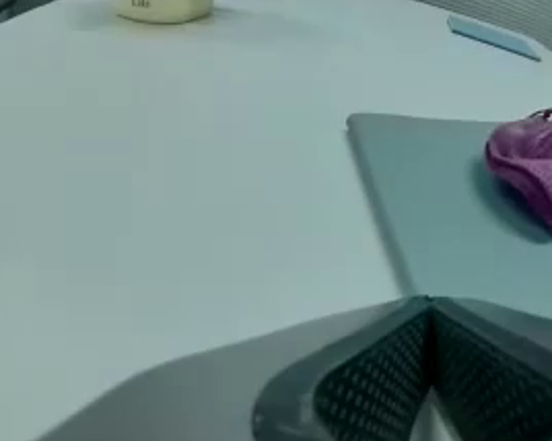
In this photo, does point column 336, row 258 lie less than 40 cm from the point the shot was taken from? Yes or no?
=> yes
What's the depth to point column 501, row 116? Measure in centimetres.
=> 23.6 cm
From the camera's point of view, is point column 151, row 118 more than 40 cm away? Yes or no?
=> no
